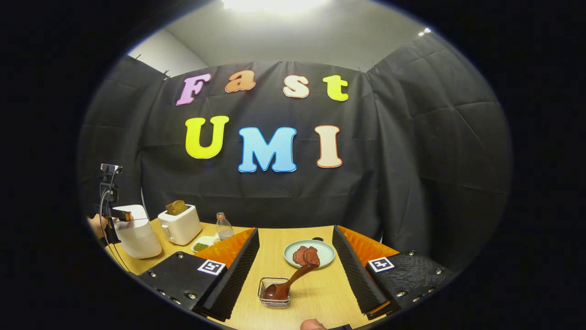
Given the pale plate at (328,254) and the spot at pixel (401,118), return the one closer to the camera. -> the pale plate at (328,254)
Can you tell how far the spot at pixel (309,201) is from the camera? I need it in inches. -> 33 inches
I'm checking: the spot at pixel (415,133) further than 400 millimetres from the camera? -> yes
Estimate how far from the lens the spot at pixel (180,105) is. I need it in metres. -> 0.74 metres
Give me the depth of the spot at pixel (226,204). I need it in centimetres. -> 80 centimetres
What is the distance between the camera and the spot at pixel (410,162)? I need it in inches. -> 24 inches
